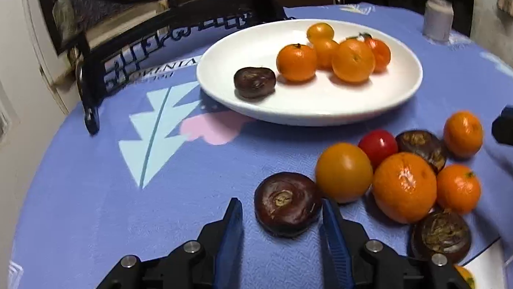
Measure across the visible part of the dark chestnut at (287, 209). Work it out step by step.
Physical span ≈ 4.0 cm
Edge pixels: (287, 172), (287, 237)
Apparent span = 237 - 172 = 65 px
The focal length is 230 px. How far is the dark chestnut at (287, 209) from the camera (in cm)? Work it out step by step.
Depth = focal length * physical span / apparent span = 230 * 4.0 / 65 = 14.2 cm
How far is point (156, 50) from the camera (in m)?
0.302
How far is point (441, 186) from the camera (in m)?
0.122
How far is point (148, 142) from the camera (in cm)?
19.8
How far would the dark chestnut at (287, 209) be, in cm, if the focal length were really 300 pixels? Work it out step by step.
Depth = focal length * physical span / apparent span = 300 * 4.0 / 65 = 18.5 cm
